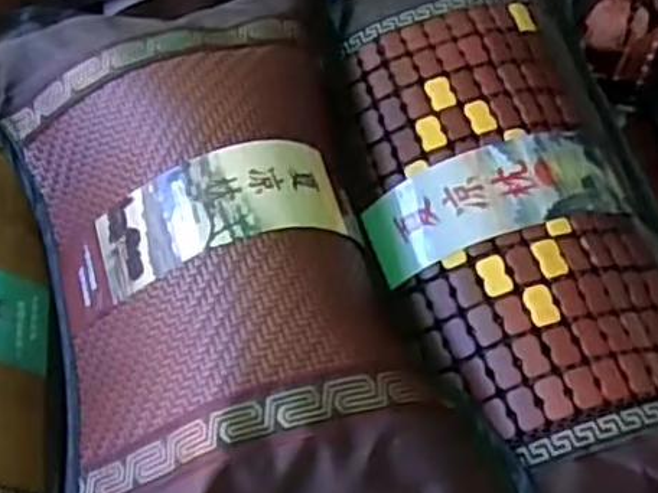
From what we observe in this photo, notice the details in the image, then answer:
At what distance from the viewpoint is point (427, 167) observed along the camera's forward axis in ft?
2.105

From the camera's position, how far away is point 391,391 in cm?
51.4

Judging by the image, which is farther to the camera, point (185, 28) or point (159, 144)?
point (185, 28)

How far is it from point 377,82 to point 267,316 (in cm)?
25.1

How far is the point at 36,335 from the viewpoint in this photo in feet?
1.920

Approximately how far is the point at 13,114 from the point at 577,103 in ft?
1.421

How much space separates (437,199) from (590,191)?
0.363 feet

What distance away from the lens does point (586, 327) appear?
1.884ft

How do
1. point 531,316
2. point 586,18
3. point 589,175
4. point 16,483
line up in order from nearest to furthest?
point 16,483 < point 531,316 < point 589,175 < point 586,18

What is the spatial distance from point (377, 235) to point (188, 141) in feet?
0.511

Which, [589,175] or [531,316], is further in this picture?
[589,175]

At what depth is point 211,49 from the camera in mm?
626

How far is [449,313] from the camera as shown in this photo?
596 mm

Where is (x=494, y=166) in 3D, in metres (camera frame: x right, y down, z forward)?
(0.114, -0.055, 0.631)

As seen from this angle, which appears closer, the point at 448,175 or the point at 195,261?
the point at 195,261

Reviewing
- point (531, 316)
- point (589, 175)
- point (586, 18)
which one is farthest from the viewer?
point (586, 18)

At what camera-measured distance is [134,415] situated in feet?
1.737

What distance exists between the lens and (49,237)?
0.625 metres

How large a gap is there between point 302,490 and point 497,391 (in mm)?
147

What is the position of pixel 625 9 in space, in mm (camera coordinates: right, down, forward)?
(243, -196, 767)

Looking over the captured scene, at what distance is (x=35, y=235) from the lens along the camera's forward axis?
0.622m

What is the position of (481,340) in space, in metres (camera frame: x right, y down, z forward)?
(0.099, 0.063, 0.580)

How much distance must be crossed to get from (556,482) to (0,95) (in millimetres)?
488
